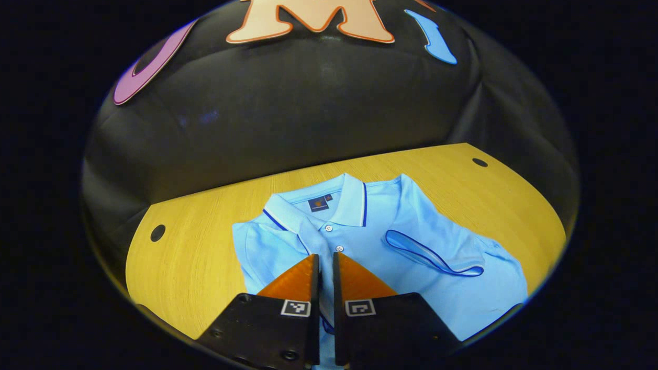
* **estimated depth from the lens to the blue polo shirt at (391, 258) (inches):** 6.2
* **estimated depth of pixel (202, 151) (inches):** 9.8
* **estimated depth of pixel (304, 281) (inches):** 3.7
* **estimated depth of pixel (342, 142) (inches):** 13.3
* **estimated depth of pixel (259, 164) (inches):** 12.2
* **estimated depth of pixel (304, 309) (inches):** 2.3
